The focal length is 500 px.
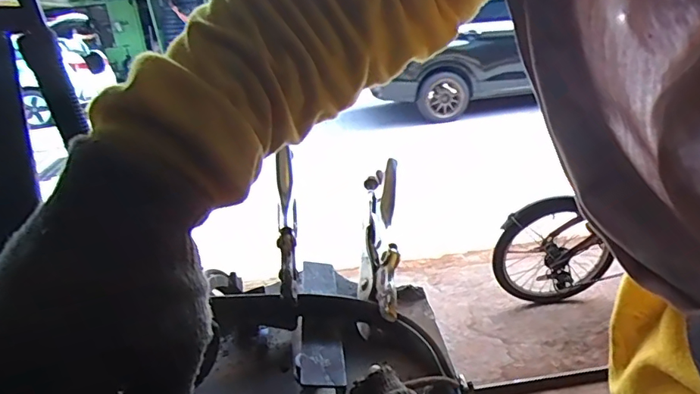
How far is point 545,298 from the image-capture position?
6.595 feet

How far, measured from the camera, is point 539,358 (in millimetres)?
1615

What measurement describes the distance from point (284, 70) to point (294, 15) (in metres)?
0.027

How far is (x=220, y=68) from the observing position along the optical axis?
0.729 feet

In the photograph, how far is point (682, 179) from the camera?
0.184 metres

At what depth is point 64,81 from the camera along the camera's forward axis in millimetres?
544

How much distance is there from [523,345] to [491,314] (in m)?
0.279

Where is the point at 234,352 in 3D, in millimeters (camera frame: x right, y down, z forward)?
(-109, 147, 469)

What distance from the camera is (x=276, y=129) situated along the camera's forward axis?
244 mm

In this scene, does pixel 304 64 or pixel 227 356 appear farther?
pixel 227 356

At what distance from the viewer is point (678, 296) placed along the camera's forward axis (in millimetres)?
144

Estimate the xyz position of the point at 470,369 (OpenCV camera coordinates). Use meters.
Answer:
(0.391, 0.561, 1.615)

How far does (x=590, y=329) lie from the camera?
175.4cm

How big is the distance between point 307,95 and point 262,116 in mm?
31

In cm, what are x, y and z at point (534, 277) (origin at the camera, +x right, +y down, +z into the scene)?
(73.7, 32.2, 198.5)

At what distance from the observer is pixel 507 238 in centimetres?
187.1

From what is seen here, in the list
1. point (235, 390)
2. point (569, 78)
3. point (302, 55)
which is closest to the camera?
point (569, 78)

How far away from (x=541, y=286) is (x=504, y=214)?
0.868m

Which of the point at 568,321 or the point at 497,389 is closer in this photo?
the point at 497,389

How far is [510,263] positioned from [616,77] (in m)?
1.856

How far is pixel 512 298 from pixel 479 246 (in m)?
0.696

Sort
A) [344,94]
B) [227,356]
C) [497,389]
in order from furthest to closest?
[497,389]
[227,356]
[344,94]
